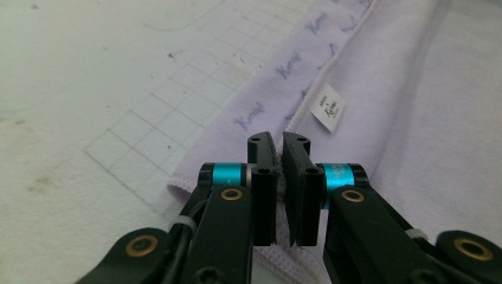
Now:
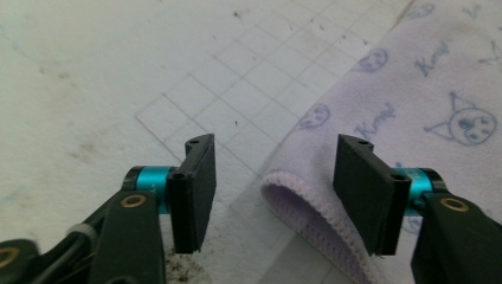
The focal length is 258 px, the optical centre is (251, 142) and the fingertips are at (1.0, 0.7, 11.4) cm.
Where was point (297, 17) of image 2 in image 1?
[222, 53]
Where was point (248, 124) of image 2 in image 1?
[178, 147]
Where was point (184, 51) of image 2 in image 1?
[125, 91]
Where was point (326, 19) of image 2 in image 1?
[246, 53]
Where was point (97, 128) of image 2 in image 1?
[51, 163]
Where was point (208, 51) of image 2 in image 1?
[147, 89]
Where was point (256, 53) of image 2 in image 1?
[186, 87]
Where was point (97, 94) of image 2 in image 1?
[51, 134]
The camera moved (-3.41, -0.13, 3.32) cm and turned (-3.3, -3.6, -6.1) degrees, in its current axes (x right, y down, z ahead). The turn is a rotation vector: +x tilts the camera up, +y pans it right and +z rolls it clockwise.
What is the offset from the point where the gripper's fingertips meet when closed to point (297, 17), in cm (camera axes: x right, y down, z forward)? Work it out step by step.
Same point in image 1: (222, 53)
Lens distortion: small
Corrected for the turn = (222, 53) rotated by (3.3, 3.6, 6.1) degrees = (248, 35)
Disparity in x = 248 - 297 = -49 px
Pixels from centre = 248 - 251 = -3 px
Depth = (focal length × move right - pixels from centre × move ahead) / disparity = (258 × (-3.41) - (-3) × 3.32) / (-49) = (-879.78 - (-9.96)) / (-49) = -869.82 / (-49) = 17.8 cm
Right of the camera = (x - centre x) × depth / focal length = (297 - 251) × 17.8 / 258 = 3.2 cm
Down from the camera = (y - centre y) × depth / focal length = (17 - 142) × 17.8 / 258 = -8.6 cm
From the fingertips = (right, down, depth) - fingertips = (3.2, -8.6, 17.8) - (1.0, 0.7, 11.4) = (2.2, -9.3, 6.4) cm
Between the fingers? no
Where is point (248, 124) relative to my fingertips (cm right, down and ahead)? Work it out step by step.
Same point in image 1: (178, 147)
Lens distortion: small
Corrected for the turn = (178, 147) rotated by (3.3, 3.6, 6.1) degrees = (196, 125)
Disparity in x = 196 - 248 = -52 px
Pixels from centre = 196 - 251 = -55 px
Depth = (focal length × move right - pixels from centre × move ahead) / disparity = (258 × (-3.41) - (-55) × 3.32) / (-52) = (-879.78 - (-182.6)) / (-52) = -697.18 / (-52) = 13.4 cm
Right of the camera = (x - centre x) × depth / focal length = (248 - 251) × 13.4 / 258 = -0.2 cm
Down from the camera = (y - centre y) × depth / focal length = (124 - 142) × 13.4 / 258 = -0.9 cm
From the fingertips = (right, down, depth) - fingertips = (-0.2, -0.9, 13.4) - (1.0, 0.7, 11.4) = (-1.2, -1.6, 2.0) cm
Between the fingers? no
